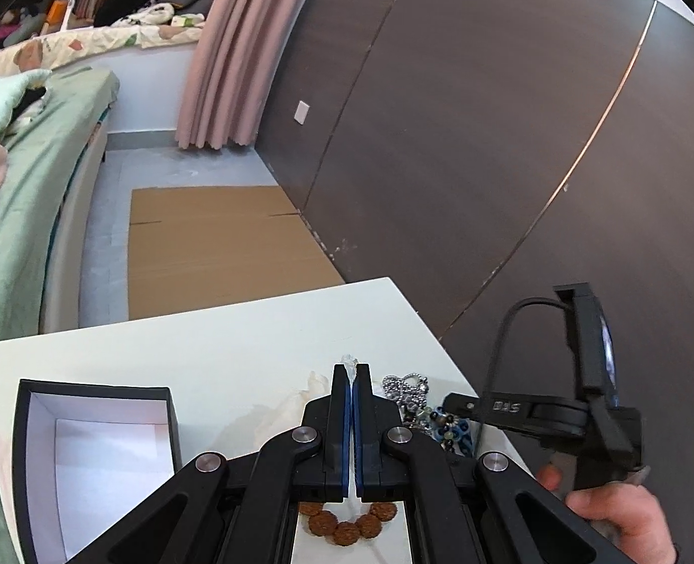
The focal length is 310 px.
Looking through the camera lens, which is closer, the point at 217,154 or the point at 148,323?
the point at 148,323

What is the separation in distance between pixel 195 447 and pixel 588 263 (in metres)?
0.63

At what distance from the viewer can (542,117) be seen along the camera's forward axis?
18.18 inches

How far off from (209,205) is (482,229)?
956mm

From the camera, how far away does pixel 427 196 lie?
0.73 m

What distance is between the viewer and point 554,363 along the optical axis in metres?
0.51

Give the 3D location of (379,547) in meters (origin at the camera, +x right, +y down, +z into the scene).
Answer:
(0.023, 0.187, 0.158)

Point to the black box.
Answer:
(96,466)

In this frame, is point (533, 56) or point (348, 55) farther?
point (348, 55)

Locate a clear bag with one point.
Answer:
(349, 361)

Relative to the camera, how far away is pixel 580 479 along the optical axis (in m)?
0.12

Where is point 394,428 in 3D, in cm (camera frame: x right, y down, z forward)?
(1.3, 4.1, 7.9)

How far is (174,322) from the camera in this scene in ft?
0.76

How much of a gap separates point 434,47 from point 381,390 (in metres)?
0.82

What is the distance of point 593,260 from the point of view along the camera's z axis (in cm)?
43.2

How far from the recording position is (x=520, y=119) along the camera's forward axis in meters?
0.50

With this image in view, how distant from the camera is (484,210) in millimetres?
611

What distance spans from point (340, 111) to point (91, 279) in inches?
37.44

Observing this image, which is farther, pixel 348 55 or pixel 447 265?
pixel 348 55
